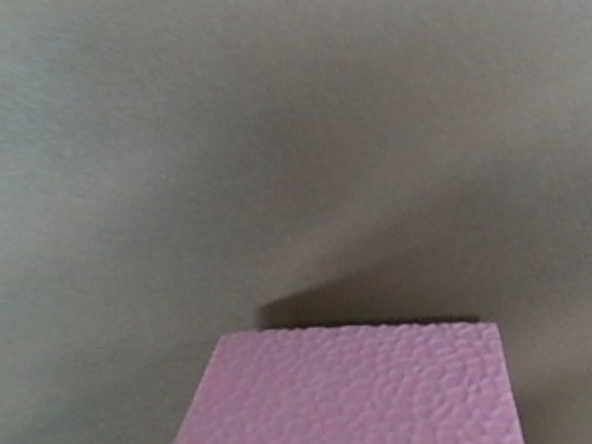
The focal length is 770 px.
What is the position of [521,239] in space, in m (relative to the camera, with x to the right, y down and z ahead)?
(0.049, 0.004, 0.162)

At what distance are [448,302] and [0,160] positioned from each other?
0.10 m

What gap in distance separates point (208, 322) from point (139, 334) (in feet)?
0.06

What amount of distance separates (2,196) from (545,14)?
0.12 metres

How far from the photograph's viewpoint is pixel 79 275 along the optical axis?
180 mm

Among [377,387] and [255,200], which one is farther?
[255,200]

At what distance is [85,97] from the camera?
6.49 inches

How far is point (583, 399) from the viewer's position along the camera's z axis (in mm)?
174

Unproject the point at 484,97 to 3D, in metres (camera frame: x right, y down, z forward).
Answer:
(0.039, -0.025, 0.153)

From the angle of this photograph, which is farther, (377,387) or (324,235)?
(324,235)

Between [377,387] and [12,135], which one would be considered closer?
[377,387]

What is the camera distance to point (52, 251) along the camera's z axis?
179mm

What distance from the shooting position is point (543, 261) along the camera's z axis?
16.3 centimetres

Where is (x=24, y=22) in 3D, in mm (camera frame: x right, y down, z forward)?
(-53, -40, 161)

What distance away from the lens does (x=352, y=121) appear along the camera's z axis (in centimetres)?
15.8

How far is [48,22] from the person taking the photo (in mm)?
160

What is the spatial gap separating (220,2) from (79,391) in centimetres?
9.9

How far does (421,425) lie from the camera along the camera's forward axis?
0.426ft

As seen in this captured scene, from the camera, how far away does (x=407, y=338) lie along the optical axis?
0.520ft

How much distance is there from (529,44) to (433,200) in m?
0.04

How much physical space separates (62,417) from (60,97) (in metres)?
0.08
